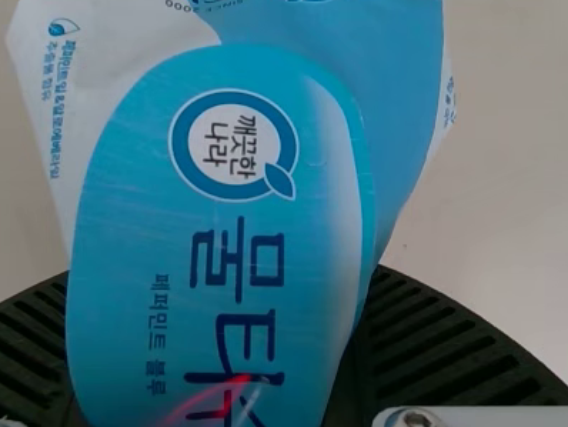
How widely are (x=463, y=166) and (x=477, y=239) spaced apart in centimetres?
2.3

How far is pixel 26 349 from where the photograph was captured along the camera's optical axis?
0.089 m

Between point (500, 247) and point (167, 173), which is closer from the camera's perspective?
point (167, 173)

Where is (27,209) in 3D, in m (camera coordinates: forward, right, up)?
(0.158, -0.074, 0.001)

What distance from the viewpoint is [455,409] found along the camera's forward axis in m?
0.070

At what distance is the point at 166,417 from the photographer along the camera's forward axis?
82mm

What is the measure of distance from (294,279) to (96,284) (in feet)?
0.096

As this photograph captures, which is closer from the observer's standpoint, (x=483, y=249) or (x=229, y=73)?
(x=229, y=73)

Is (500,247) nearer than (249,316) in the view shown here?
No

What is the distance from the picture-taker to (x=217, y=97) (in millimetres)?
84

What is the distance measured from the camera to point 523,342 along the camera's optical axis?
0.177 metres

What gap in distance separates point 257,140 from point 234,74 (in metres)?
0.011

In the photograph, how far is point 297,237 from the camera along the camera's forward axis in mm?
84

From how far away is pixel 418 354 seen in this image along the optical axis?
9.1cm

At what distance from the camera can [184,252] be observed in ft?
0.269

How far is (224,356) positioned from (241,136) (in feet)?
0.108

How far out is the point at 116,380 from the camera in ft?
0.264

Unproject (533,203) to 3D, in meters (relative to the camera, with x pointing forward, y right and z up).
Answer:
(0.177, 0.078, 0.003)

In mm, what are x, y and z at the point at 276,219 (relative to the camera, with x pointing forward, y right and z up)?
(83, -1, -1)

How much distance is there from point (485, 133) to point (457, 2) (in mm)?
41
